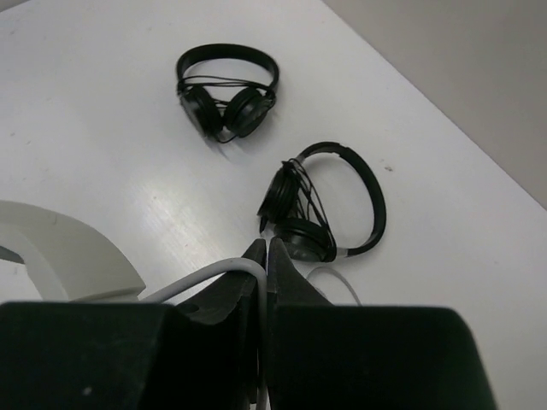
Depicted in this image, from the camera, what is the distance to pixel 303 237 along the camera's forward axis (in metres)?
0.38

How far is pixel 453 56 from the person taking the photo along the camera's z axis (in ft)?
1.52

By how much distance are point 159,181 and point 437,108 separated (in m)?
0.44

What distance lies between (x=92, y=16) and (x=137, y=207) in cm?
34.2

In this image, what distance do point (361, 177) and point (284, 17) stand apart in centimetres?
31.7

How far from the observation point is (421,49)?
1.635 feet

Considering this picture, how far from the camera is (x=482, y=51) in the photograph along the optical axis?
0.43 meters

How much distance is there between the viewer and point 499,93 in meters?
0.44

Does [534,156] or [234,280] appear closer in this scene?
[234,280]

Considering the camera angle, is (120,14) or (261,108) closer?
(261,108)

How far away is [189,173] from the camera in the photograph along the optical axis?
0.46 meters

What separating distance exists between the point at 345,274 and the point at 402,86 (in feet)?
1.07

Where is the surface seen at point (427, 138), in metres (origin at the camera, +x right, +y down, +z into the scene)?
(0.227, -0.099, 0.516)

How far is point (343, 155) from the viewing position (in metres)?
0.47

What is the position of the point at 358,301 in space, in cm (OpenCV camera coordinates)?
(9.7, 12.5, 41.9)

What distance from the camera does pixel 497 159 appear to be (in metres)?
0.51

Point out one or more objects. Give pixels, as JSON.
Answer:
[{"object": "thin grey cable", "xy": [205, 277]}, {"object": "pale band", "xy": [68, 248]}]

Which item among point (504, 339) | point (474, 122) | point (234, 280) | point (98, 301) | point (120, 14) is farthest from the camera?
point (120, 14)
